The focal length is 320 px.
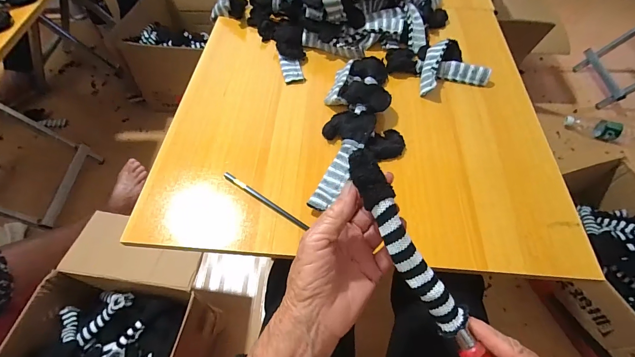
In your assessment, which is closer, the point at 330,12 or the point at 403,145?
the point at 403,145

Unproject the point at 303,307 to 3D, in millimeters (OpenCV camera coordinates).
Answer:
(-11, 101, 250)

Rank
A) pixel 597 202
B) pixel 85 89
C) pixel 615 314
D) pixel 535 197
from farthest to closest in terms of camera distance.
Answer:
pixel 85 89
pixel 597 202
pixel 615 314
pixel 535 197

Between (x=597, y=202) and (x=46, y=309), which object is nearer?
(x=46, y=309)

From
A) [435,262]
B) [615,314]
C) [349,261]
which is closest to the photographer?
[349,261]

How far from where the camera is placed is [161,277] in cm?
63.5

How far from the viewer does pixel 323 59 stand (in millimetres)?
607

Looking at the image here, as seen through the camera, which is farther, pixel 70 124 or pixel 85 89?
pixel 85 89

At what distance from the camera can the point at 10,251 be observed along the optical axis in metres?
0.68

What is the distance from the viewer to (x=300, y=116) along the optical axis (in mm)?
526

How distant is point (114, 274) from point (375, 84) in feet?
1.99

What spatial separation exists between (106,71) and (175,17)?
39.8 cm

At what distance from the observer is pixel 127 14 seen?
1.18 m

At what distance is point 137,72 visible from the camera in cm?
110.0

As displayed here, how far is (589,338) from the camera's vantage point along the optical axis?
2.464 ft

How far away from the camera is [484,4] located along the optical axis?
711 mm

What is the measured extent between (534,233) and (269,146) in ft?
1.26

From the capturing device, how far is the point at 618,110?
3.980ft

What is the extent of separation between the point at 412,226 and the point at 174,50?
40.54 inches

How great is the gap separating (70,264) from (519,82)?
916 mm

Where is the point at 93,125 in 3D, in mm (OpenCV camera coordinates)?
(-846, -202, 1204)

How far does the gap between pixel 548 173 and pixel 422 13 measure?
383 mm

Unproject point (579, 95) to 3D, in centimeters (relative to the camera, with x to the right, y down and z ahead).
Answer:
(106.7, -33.8, 130.1)
